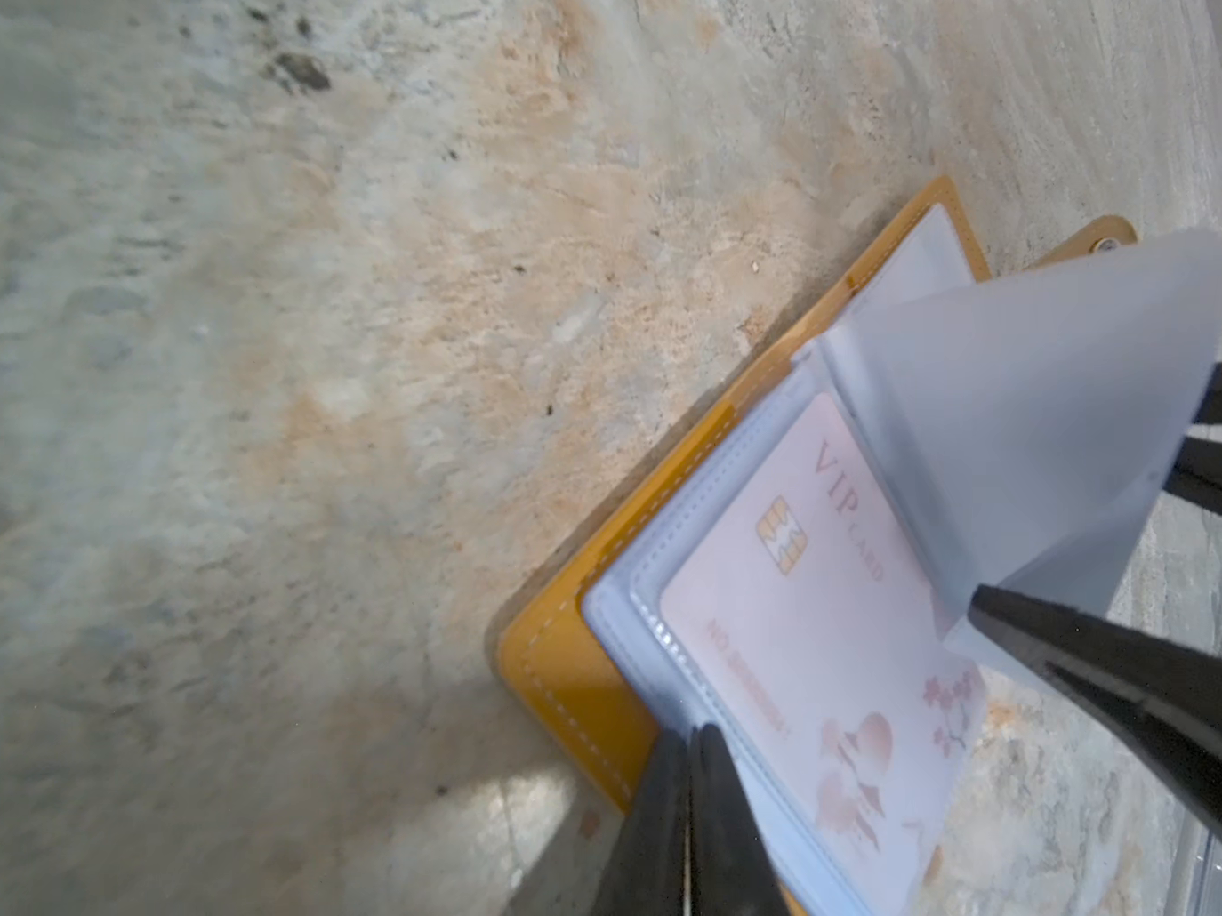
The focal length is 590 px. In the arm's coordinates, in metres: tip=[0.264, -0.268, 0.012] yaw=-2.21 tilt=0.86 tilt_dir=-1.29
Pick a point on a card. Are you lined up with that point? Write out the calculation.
Card: pixel (796, 602)
Going straight down, the gripper lands at: (650, 749)
Gap right in the picture ≈ 0.025 m
Gap up in the picture ≈ 0.022 m
Picture right, in the arm's axes = (cos(yaw), sin(yaw)) = (cos(-2.21), sin(-2.21)) = (-0.597, -0.803)
Picture up, in the arm's axes = (-sin(yaw), cos(yaw)) = (0.803, -0.597)
Move = gap right × picture right + gap up × picture up = 0.025 × (-0.597, -0.803) + 0.022 × (0.803, -0.597) = (0.003, -0.033) m
Target = tip + move = (0.264, -0.268) + (0.003, -0.033) = (0.267, -0.301) m
Length of the move = √(0.003² + (-0.033)²) = 0.033 m
Lined up (within 0.02 m)? 0.033 ≥ 0.02, so no
